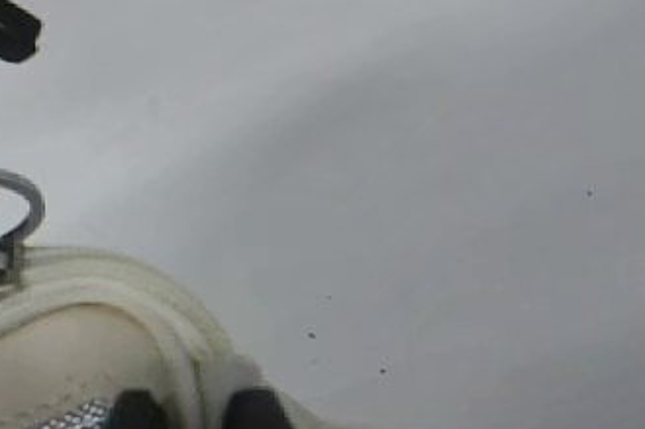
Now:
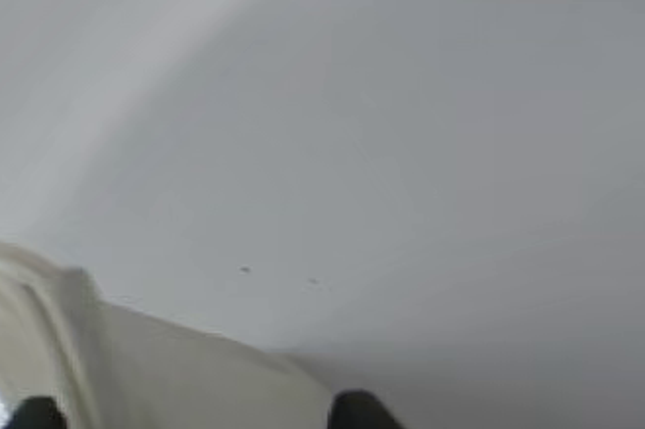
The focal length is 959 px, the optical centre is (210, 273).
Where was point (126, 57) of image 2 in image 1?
[220, 41]
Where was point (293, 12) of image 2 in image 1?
[412, 49]
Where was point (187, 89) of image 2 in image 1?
[278, 93]
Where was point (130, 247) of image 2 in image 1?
[173, 239]
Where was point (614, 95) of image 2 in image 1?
out of view
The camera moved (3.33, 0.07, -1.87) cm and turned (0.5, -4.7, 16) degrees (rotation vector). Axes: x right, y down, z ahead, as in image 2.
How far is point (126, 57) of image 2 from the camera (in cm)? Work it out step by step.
Match in image 1: (220, 41)
Lens distortion: small
With the camera's turn undone = (220, 41) rotated by (-0.5, 4.7, -16) degrees = (234, 45)
Shift in x = 234 - 126 = 108 px
Pixels from centre = 234 - 210 = 24 px
Depth = (focal length * move right - pixels from centre * move ahead) / shift = (959 * 3.33 - 24 * (-1.87)) / 108 = (3193.47 - (-44.88)) / 108 = 3238.35 / 108 = 30.0 cm
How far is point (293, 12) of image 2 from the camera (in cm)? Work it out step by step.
Match in image 1: (412, 49)
Lens distortion: small
With the camera's turn undone = (412, 49) rotated by (-0.5, 4.7, -16) degrees = (424, -5)
Shift in x = 424 - 293 = 131 px
Pixels from centre = 424 - 210 = 214 px
Depth = (focal length * move right - pixels from centre * move ahead) / shift = (959 * 3.33 - 214 * (-1.87)) / 131 = (3193.47 - (-400.18)) / 131 = 3593.65 / 131 = 27.4 cm
